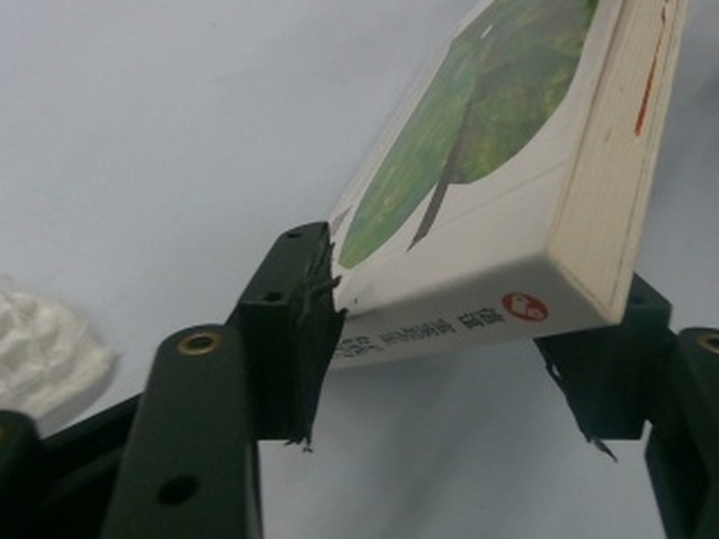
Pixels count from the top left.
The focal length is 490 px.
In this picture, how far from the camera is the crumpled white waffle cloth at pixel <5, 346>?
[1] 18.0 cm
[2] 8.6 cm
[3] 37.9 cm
1
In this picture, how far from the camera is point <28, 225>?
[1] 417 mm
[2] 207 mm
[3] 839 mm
2
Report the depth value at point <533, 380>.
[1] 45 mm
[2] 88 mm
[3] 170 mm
3
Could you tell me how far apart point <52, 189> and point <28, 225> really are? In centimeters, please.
1.9 cm
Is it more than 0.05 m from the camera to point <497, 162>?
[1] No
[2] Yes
2
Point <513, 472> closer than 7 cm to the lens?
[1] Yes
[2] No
2
